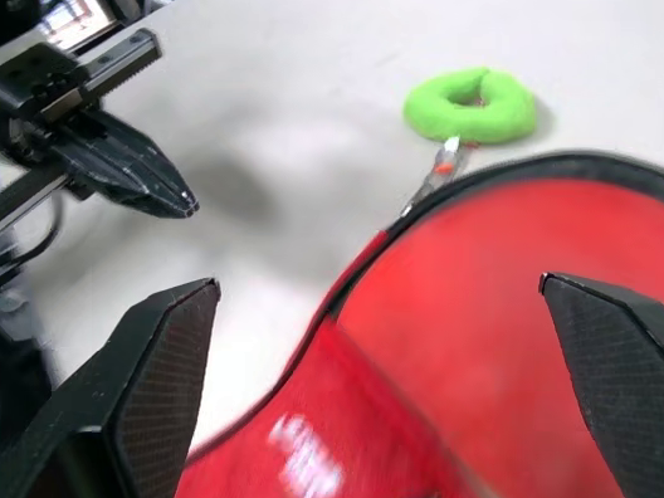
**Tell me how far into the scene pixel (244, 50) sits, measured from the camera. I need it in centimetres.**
43.3 cm.

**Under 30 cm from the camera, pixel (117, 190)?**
Yes.

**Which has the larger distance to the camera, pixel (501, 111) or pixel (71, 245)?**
Pixel (71, 245).

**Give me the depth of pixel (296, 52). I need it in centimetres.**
40.8 cm.

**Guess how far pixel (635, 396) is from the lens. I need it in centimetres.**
7.5 cm.

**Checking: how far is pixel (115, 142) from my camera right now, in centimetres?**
20.5 cm.

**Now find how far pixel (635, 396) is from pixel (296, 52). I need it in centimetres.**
38.9 cm.

